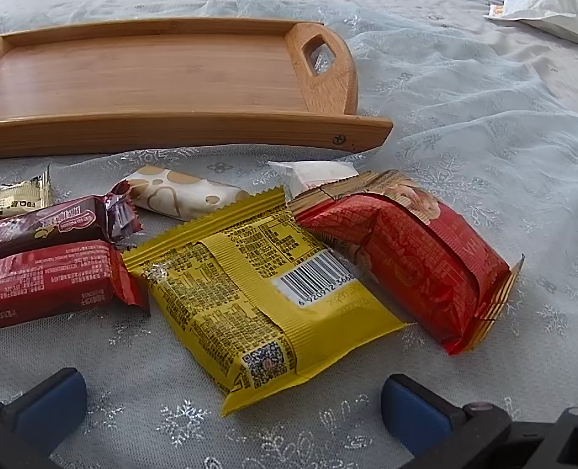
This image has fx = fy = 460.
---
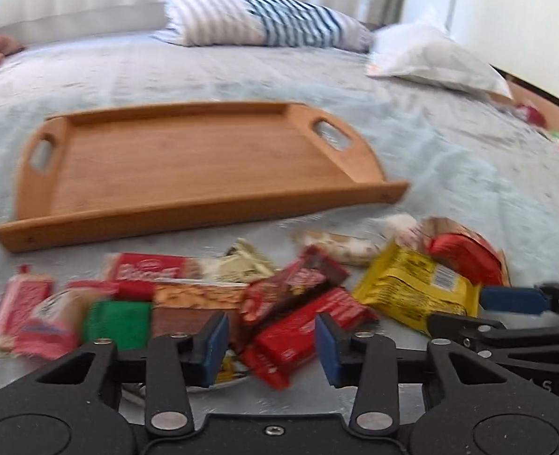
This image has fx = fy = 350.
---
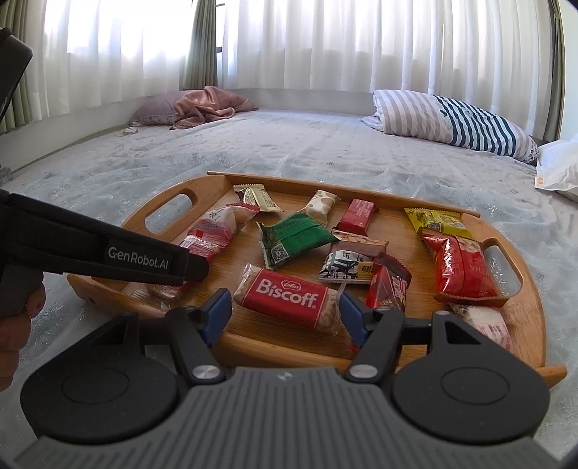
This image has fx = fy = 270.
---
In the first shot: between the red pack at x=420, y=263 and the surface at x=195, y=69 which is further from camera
The surface at x=195, y=69.

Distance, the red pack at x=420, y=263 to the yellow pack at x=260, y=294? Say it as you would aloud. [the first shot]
Six centimetres.

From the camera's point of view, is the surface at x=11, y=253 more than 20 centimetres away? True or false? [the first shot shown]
False.

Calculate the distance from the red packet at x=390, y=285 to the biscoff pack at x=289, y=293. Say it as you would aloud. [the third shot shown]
Seven centimetres.

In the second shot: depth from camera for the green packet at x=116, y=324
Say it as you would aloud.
Sixteen centimetres.

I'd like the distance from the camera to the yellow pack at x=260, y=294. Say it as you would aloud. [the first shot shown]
Fifteen centimetres.

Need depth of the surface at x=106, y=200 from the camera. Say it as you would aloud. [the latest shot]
Twenty-eight centimetres.

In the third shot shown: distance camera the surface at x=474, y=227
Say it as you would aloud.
Twenty-five centimetres.

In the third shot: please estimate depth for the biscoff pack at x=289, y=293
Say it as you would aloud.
Fourteen centimetres.

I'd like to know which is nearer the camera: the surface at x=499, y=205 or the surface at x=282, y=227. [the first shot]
The surface at x=282, y=227.

